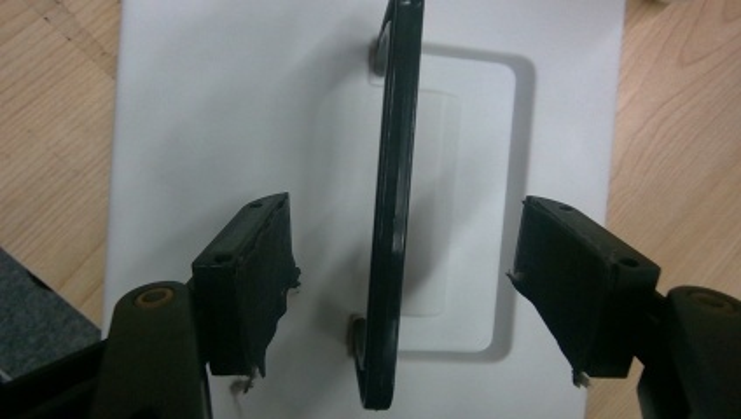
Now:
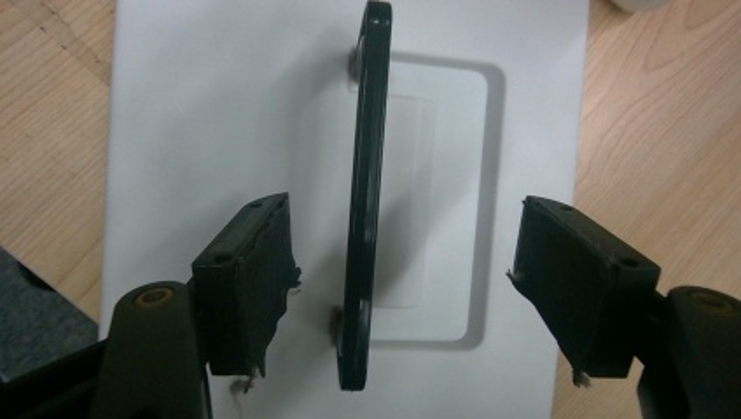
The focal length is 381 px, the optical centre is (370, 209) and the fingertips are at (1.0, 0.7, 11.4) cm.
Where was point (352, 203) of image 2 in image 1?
[378, 204]
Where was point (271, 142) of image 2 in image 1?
[285, 138]
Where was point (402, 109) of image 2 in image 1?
[425, 103]
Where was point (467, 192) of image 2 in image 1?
[493, 193]
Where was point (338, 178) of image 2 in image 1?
[357, 177]
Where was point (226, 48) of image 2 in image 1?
[238, 40]
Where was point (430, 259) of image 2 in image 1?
[454, 264]
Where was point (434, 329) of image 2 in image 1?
[457, 338]
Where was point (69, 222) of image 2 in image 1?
[71, 222]
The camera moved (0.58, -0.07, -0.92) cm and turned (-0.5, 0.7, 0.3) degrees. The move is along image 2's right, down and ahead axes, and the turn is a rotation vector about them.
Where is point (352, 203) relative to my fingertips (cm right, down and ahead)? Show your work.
Same point in image 1: (378, 204)
Lens distortion: small
Corrected for the turn = (378, 204) rotated by (0.5, -0.7, -0.3) degrees = (373, 201)
Parallax in x = 373 - 352 = 21 px
Pixels from centre = 373 - 370 = 3 px
Depth = (focal length * move right - pixels from centre * move ahead) / parallax = (381 * 0.58 - 3 * (-0.92)) / 21 = (220.98 - (-2.76)) / 21 = 223.74 / 21 = 10.7 cm
Right of the camera = (x - centre x) * depth / focal length = (352 - 370) * 10.7 / 381 = -0.5 cm
Down from the camera = (y - centre y) * depth / focal length = (203 - 209) * 10.7 / 381 = -0.2 cm
Offset = (right, down, depth) - fingertips = (-0.5, -0.2, 10.7) - (1.0, 0.7, 11.4) = (-1.5, -0.9, -0.7) cm
If I closed now, would that point be between the fingertips? maybe
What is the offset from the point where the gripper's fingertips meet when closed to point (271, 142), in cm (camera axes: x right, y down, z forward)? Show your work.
Same point in image 1: (285, 138)
Lens distortion: small
Corrected for the turn = (285, 138) rotated by (0.5, -0.7, -0.3) degrees = (280, 135)
Parallax in x = 280 - 271 = 9 px, too small to triangulate
Depth: about 14.1 cm
Right of the camera = (x - centre x) * depth / focal length = (271 - 370) * 14.1 / 381 = -3.7 cm
Down from the camera = (y - centre y) * depth / focal length = (142 - 209) * 14.1 / 381 = -2.5 cm
Offset = (right, down, depth) - fingertips = (-3.7, -2.5, 14.1) - (1.0, 0.7, 11.4) = (-4.7, -3.2, 2.7) cm
If I closed now, would that point be between the fingertips? no
